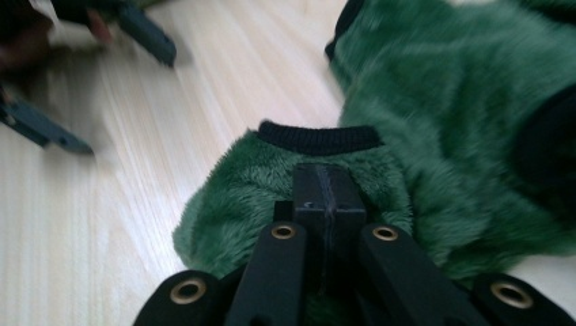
What's the distance from my viewpoint to the fleece at (448, 102)? Give it in millimeters. No need to be exact. Don't use digits.
One hundred thirteen millimetres
What's the z-distance of the surface at (385, 256) from the camera? Give it in millimeters. No need to be exact. Don't use digits.
Sixty-two millimetres
Along the viewing direction, how far away is the surface at (306, 42)? Give it in millimeters. No need to be exact. Don't use digits.
Two hundred five millimetres
how much deeper in the frame is the surface at (245, 128) than the surface at (440, 31)
Give it in millimeters. No need to be exact. Don't use digits.
Forty-seven millimetres
How far apart, point to point, are the surface at (245, 128) and the fleece at (448, 102)? Give it in millimeters. No need to be exact. Don't use digits.
One hundred eight millimetres
Guess how far the surface at (571, 139) is from the lens. Give it in millimeters. No need to be exact. Don't use digits.
Eighty-nine millimetres
Which one is deeper in the image, the surface at (356, 135) or the surface at (56, 94)?
The surface at (56, 94)
